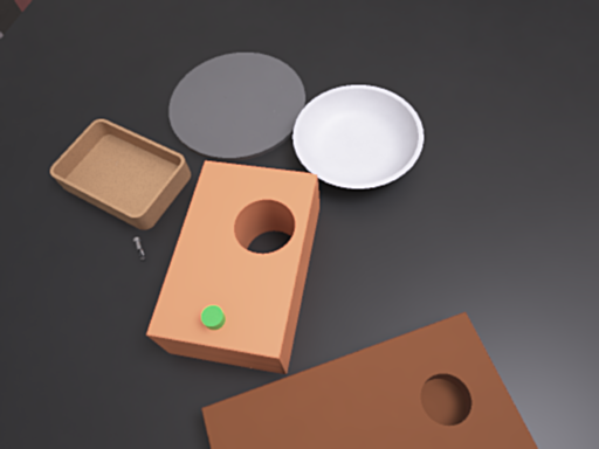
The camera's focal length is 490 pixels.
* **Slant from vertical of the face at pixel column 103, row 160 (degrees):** 90
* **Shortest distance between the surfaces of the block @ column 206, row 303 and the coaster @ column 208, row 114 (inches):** 1
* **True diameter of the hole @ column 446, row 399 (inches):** 1
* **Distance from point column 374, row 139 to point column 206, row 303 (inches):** 7
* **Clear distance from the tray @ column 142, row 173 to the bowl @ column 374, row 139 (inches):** 3
